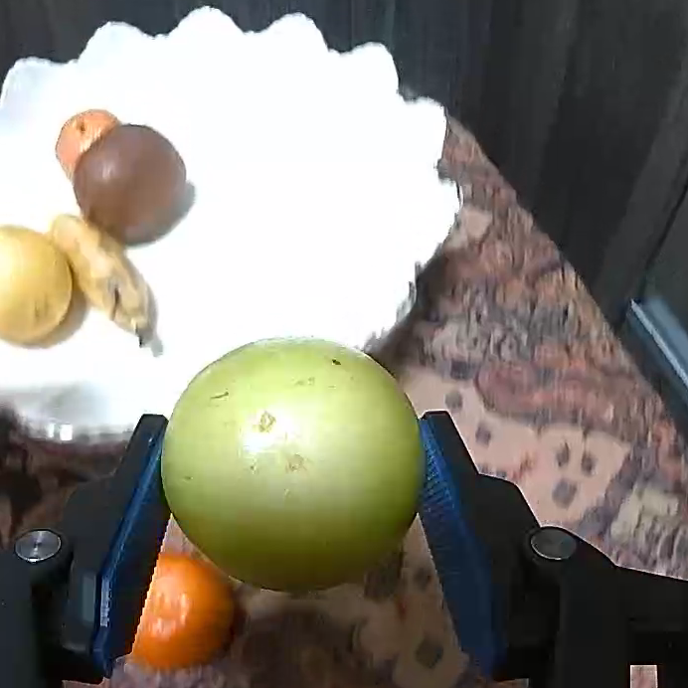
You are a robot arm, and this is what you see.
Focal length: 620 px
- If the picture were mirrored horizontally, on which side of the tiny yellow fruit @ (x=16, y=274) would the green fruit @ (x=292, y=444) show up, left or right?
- Left
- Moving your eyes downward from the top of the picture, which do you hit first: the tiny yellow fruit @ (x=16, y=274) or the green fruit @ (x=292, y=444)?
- The tiny yellow fruit
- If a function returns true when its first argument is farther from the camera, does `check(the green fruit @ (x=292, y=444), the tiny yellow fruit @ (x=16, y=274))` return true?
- No
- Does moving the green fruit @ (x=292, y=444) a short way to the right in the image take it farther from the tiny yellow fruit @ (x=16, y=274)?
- Yes
